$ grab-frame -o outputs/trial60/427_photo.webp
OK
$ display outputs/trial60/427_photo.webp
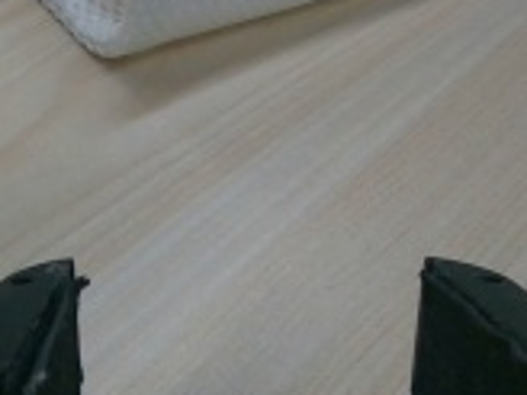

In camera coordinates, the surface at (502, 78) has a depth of 21.7 centimeters.
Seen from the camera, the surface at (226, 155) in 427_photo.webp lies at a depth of 18.0 centimeters.
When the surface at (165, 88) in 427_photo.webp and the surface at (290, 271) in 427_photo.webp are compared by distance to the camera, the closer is the surface at (290, 271) in 427_photo.webp.
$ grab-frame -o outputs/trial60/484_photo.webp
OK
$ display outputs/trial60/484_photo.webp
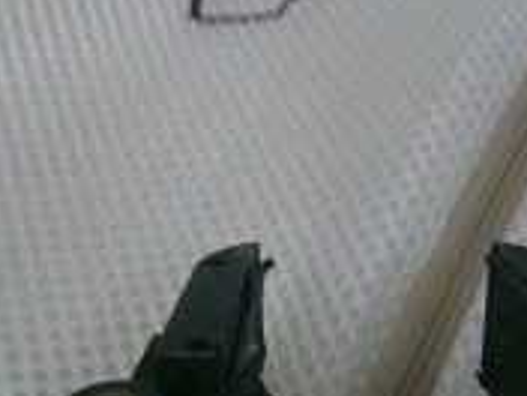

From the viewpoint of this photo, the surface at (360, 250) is 13.6 centimeters away.
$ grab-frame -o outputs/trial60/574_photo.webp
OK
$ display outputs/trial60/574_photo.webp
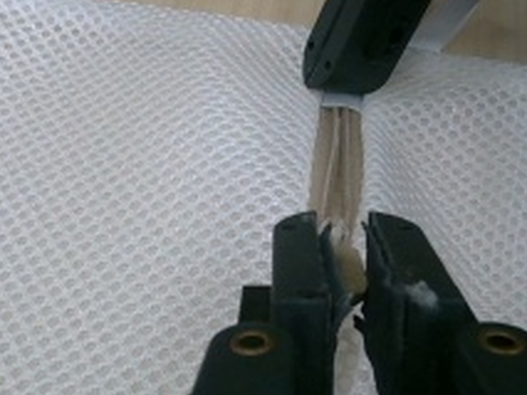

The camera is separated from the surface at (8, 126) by 17.1 centimeters.
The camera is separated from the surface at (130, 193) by 16.1 centimeters.
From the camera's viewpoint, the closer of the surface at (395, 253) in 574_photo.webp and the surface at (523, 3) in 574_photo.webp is the surface at (395, 253) in 574_photo.webp.
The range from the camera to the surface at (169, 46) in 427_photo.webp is 20.2 centimeters.
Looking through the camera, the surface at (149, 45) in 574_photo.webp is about 18.6 centimeters away.
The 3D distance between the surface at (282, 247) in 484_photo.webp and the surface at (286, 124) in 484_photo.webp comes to 4.0 centimeters.
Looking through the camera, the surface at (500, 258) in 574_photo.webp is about 14.2 centimeters away.
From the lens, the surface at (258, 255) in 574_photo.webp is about 15.0 centimeters away.
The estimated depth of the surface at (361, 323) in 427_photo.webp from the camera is 15.7 centimeters.
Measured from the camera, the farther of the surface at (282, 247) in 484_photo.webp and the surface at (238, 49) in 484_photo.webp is the surface at (238, 49) in 484_photo.webp.
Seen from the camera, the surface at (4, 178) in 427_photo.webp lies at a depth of 16.4 centimeters.
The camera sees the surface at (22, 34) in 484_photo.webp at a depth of 17.1 centimeters.
